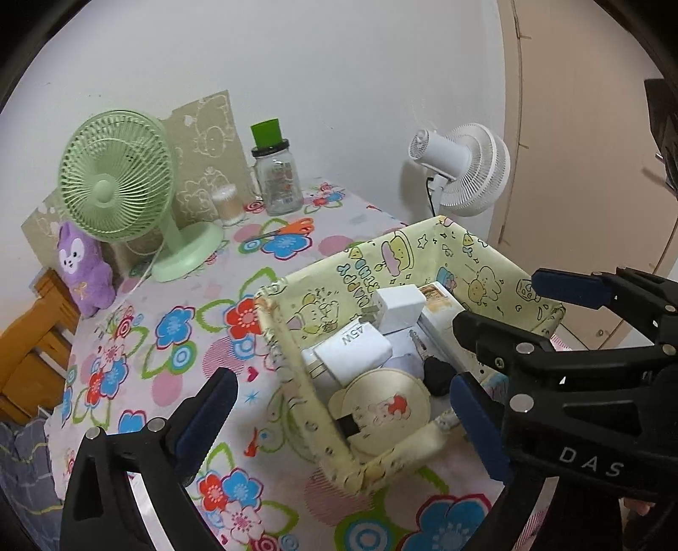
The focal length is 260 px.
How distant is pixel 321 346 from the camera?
22.8cm

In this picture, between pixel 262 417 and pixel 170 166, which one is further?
pixel 170 166

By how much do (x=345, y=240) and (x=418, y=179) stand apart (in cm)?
56.8

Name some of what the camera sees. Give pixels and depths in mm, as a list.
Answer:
- yellow fabric bin (474, 254): 212 mm
- round cream case (383, 409): 191 mm

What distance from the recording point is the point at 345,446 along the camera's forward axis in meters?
0.124

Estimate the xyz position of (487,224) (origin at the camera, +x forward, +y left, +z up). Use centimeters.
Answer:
(115.9, -74.9, 36.9)

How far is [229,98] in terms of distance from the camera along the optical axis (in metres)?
0.392

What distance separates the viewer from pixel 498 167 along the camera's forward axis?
0.507 m

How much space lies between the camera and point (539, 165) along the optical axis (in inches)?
28.84

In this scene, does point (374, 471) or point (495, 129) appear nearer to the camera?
point (374, 471)

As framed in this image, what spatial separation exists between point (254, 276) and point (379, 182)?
536mm

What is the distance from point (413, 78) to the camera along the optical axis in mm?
544

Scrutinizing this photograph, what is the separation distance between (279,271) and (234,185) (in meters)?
0.256

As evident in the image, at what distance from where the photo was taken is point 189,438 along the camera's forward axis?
0.218ft

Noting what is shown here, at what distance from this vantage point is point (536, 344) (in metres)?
0.074

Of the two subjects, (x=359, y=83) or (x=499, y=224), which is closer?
(x=359, y=83)

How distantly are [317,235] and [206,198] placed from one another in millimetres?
307

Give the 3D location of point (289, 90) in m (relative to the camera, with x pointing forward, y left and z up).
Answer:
(0.443, 0.119, 0.462)
